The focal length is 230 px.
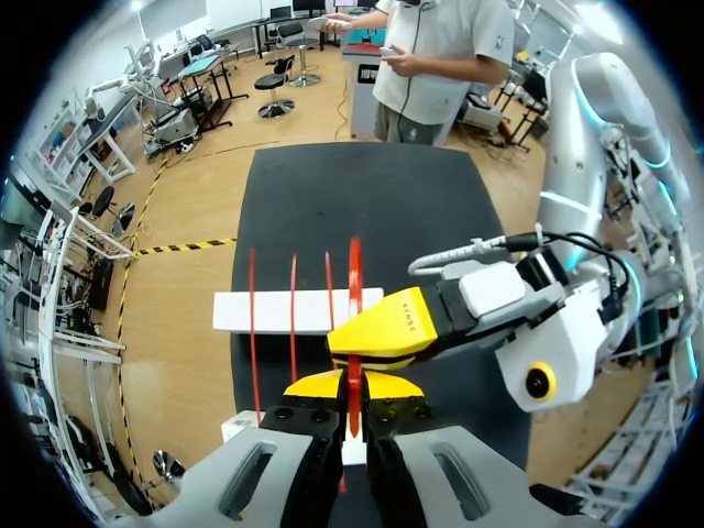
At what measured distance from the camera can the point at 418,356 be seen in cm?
12.4

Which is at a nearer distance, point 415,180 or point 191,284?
point 415,180

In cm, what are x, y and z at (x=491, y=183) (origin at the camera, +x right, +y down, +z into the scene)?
(115.5, -76.8, 167.3)

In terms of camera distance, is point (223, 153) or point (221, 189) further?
point (223, 153)

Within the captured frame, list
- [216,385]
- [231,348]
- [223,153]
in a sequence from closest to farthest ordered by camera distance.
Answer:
1. [231,348]
2. [216,385]
3. [223,153]

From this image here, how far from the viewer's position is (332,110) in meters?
1.805

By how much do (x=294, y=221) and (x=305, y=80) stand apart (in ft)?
8.583

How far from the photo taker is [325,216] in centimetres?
52.1

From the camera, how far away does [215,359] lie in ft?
3.517

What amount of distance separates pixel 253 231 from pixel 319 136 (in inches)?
60.57

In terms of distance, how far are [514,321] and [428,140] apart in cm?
86.4

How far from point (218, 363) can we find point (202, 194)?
122.6cm

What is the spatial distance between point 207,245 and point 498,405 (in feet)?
5.421

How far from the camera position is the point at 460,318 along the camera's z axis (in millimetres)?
95

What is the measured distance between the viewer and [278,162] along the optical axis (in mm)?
572

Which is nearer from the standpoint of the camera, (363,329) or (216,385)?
(363,329)

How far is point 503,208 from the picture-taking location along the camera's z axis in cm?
159.4

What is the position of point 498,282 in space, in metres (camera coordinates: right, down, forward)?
(0.066, 0.005, 0.095)

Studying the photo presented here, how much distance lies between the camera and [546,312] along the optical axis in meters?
0.106

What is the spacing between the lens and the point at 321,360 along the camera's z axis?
1.382 ft

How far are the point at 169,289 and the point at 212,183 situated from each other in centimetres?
86.3

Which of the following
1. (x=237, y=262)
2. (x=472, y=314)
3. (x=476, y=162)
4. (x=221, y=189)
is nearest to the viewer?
(x=472, y=314)

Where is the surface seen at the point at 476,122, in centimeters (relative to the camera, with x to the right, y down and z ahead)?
(119.0, -149.0, 174.9)
